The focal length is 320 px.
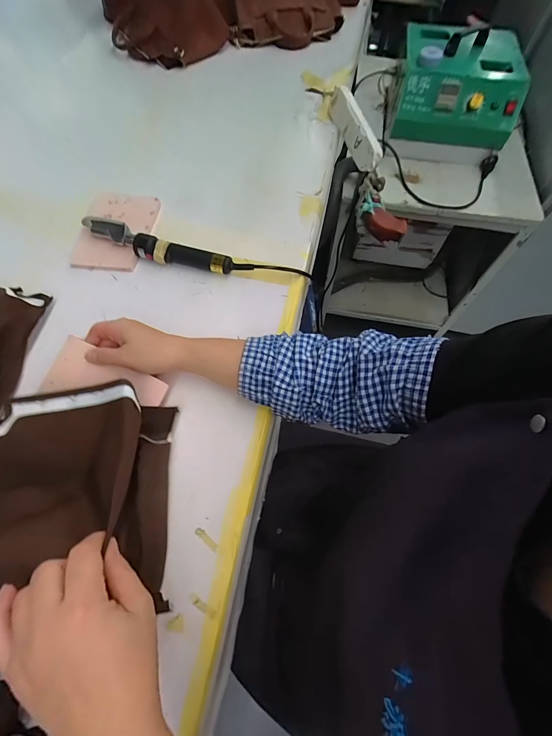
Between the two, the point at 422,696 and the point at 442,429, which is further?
the point at 442,429

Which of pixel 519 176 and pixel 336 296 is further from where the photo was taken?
pixel 336 296

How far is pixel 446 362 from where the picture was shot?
0.975 ft

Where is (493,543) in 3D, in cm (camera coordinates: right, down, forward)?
(12.9, 10.4, 19.1)

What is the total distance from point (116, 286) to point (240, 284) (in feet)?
0.663

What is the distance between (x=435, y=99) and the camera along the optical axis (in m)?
0.828

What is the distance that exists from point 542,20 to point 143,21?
1.309 m

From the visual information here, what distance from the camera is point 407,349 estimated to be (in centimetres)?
33.3

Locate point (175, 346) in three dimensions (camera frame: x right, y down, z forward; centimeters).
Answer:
(-12.4, -2.7, 39.6)

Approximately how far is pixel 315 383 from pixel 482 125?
940mm

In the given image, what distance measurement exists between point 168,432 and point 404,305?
1120mm

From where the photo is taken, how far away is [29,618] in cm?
21.7

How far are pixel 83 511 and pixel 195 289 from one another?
1.123 ft

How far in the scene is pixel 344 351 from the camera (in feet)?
1.277

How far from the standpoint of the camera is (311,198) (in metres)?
0.624

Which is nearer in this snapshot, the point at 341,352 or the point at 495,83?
the point at 341,352

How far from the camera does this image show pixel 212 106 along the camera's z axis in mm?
1019

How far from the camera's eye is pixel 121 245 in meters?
0.537

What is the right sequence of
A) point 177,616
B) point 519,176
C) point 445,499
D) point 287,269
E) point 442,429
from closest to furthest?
1. point 445,499
2. point 442,429
3. point 177,616
4. point 287,269
5. point 519,176

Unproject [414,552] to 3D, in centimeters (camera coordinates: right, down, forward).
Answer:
(10.4, 13.8, 24.1)

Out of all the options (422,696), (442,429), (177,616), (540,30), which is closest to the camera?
(422,696)

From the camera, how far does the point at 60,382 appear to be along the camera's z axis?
0.411m

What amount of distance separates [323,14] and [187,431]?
3.999 ft
